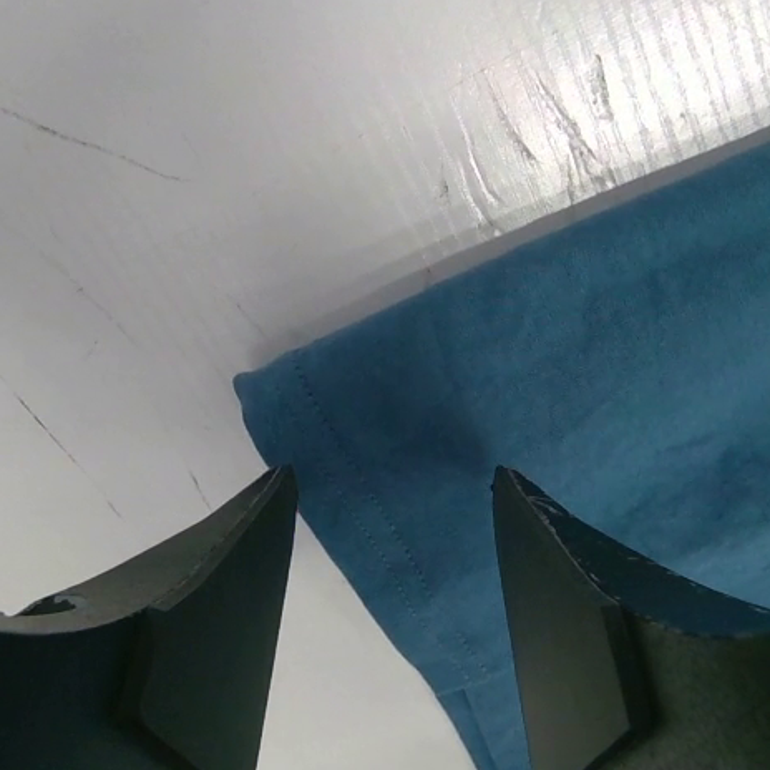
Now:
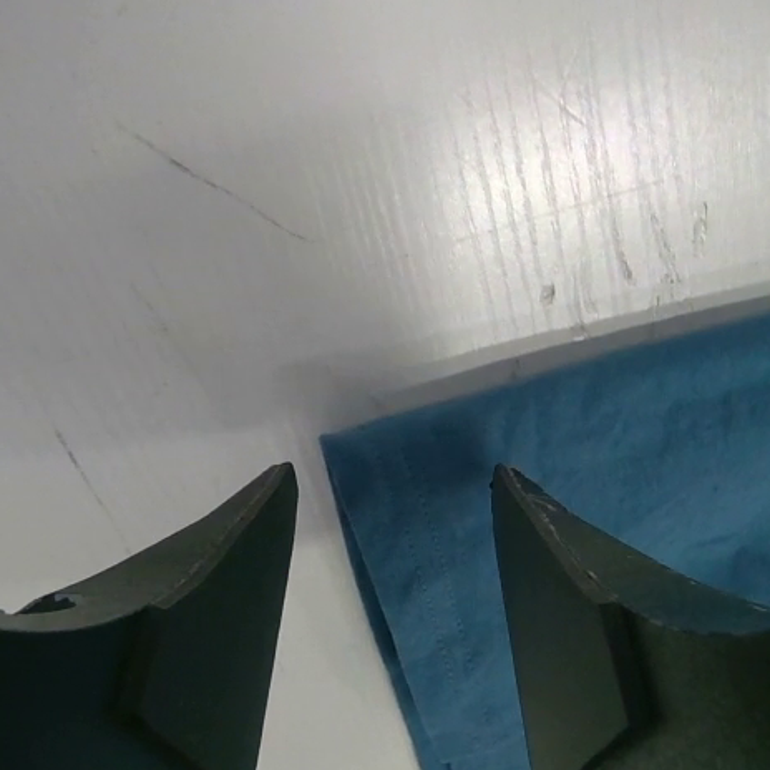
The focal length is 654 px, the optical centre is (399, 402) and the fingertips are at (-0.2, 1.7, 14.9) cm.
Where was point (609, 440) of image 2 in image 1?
[522, 341]
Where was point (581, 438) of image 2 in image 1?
[488, 343]
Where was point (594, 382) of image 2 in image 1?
[492, 279]
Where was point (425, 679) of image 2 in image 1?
[384, 608]
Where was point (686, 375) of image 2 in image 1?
[598, 258]
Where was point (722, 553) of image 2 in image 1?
[705, 457]
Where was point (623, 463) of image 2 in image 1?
[543, 365]
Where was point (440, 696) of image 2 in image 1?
[403, 624]
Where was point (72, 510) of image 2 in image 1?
[52, 469]
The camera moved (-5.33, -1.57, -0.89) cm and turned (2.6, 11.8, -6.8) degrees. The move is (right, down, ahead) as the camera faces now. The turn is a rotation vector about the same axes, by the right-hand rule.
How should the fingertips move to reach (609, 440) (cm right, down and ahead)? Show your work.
In image 1: (522, 341)
Lens distortion: small
Without the rotation = (522, 341) rotated by (-2.6, -11.8, 6.8) degrees = (390, 378)
Parallax in x = 390 - 609 = -219 px
Pixels from centre = 390 - 399 = -9 px
Depth = (focal length * move right - pixels from centre * move ahead) / parallax = (654 * (-5.33) - (-9) * (-0.89)) / (-219) = (-3485.82 - 8.01) / (-219) = -3493.83 / (-219) = 16.0 cm
Right of the camera = (x - centre x) * depth / focal length = (609 - 399) * 16.0 / 654 = 5.1 cm
Down from the camera = (y - centre y) * depth / focal length = (440 - 402) * 16.0 / 654 = 0.9 cm
Offset = (right, down, depth) - fingertips = (5.1, 0.9, 16.0) - (-0.2, 1.7, 14.9) = (5.3, -0.8, 1.1) cm
Is that point where the fingertips would close? no
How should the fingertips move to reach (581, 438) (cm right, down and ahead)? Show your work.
In image 1: (488, 343)
Lens distortion: small
Without the rotation = (488, 343) rotated by (-2.6, -11.8, 6.8) degrees = (357, 376)
Parallax in x = 357 - 581 = -224 px
Pixels from centre = 357 - 399 = -42 px
Depth = (focal length * move right - pixels from centre * move ahead) / parallax = (654 * (-5.33) - (-42) * (-0.89)) / (-224) = (-3485.82 - 37.38) / (-224) = -3523.2 / (-224) = 15.7 cm
Right of the camera = (x - centre x) * depth / focal length = (581 - 399) * 15.7 / 654 = 4.4 cm
Down from the camera = (y - centre y) * depth / focal length = (438 - 402) * 15.7 / 654 = 0.9 cm
Offset = (right, down, depth) - fingertips = (4.4, 0.9, 15.7) - (-0.2, 1.7, 14.9) = (4.6, -0.8, 0.8) cm
Is that point where the fingertips would close? maybe
